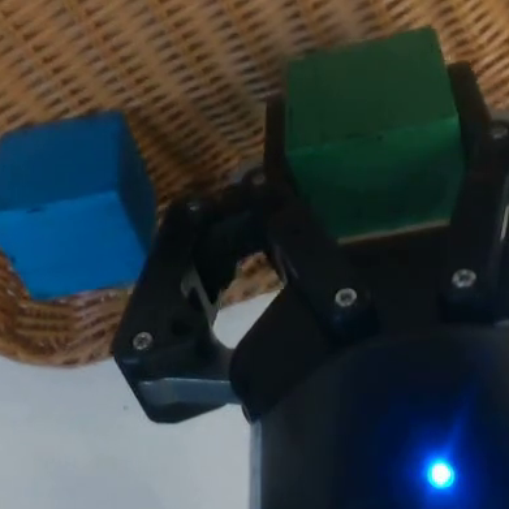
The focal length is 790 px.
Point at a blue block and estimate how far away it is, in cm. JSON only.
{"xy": [70, 208], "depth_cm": 28.3}
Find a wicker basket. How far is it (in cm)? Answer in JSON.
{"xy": [9, 11], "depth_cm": 28.9}
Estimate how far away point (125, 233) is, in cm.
29.3
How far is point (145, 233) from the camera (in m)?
0.308
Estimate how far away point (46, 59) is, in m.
0.303
